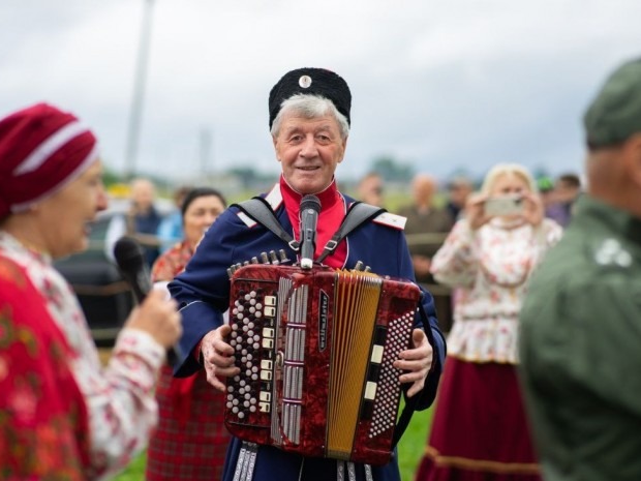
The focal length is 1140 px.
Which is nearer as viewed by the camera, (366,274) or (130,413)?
(130,413)

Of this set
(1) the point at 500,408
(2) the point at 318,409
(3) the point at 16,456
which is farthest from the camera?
(1) the point at 500,408

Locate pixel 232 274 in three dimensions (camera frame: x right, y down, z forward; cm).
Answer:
(-31, 12, 401)

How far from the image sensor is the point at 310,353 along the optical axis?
12.8ft

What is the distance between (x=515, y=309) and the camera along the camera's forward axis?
716 centimetres

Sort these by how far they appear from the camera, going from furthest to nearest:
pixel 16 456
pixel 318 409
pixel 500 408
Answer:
pixel 500 408, pixel 318 409, pixel 16 456

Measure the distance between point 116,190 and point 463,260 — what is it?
15.4m

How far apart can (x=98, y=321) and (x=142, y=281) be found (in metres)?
11.2

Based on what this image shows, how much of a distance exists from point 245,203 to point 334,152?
1.28ft

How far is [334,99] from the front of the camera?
4294 mm

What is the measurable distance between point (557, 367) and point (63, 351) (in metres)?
1.03

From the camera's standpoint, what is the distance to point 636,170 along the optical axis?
2.36 metres

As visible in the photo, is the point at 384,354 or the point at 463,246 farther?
the point at 463,246

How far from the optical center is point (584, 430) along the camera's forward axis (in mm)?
2331

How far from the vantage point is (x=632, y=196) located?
2387 millimetres

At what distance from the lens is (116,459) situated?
8.39ft

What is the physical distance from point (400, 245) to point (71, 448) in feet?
7.11

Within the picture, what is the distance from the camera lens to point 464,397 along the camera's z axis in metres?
7.28

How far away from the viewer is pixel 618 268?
91.4 inches

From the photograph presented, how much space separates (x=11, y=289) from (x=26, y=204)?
33cm

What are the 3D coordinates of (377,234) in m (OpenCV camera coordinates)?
(0.22, -0.02, 4.29)

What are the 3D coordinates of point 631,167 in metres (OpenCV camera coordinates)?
(0.65, -0.15, 2.37)

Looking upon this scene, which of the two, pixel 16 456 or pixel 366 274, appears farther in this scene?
pixel 366 274
